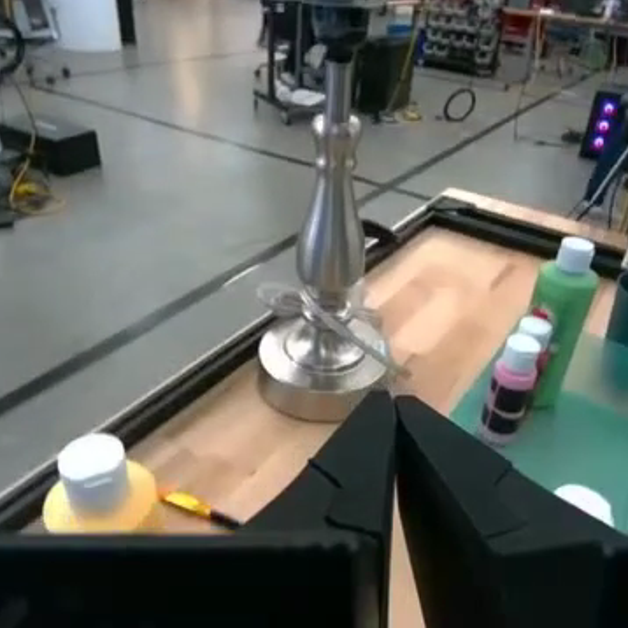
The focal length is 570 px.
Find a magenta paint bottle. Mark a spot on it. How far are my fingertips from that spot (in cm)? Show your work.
Where the fingertips would meet: pixel (394, 417), depth ≈ 11.0 cm
Magenta paint bottle: pixel (509, 397), depth ≈ 43.9 cm
Forward = object depth - fingertip depth = 43.9 - 11.0 = 32.9 cm
Right of the fingertips ≈ 12.0 cm
Down from the fingertips ≈ 4.2 cm
Total distance = √(forward² + right² + down²) = √(32.9² + 12.0² + 4.2²) = 35.3 cm
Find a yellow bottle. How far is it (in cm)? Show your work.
Location: (100, 502)
Opposite edges: (57, 483), (155, 483)
Size in the image = 155 - 57 = 98 px
Actual size ≈ 4.1 cm
Distance = focal length × actual size / size in the image = 570 × 4.1 / 98 = 23.8 cm
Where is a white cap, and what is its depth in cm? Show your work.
Location: (93, 458)
Opposite edges: (86, 436), (101, 510)
Size in the image = √((101 - 86)² + (510 - 436)²) = 76 px
Actual size ≈ 3.2 cm
Distance = focal length × actual size / size in the image = 570 × 3.2 / 76 = 24.0 cm
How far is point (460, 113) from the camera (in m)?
3.56
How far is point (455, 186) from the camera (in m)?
2.75
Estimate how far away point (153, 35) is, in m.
4.92
